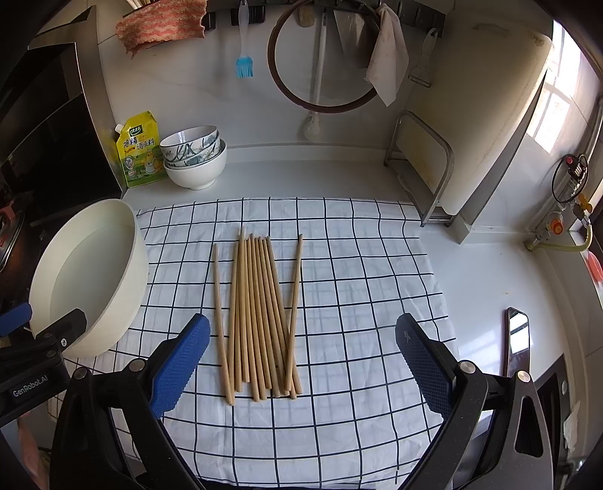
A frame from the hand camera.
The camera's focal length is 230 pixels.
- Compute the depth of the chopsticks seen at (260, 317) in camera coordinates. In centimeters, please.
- 29.0 cm or so.
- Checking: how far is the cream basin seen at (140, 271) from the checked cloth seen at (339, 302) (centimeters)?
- It comes to 28.5 cm.
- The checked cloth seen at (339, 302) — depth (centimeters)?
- The camera is 31.3 cm from the checked cloth seen at (339, 302).
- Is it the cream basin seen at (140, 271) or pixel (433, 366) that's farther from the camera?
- The cream basin seen at (140, 271) is the more distant one.
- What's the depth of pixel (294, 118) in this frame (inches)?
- 17.3 in, roughly.
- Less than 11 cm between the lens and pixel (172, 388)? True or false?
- True.
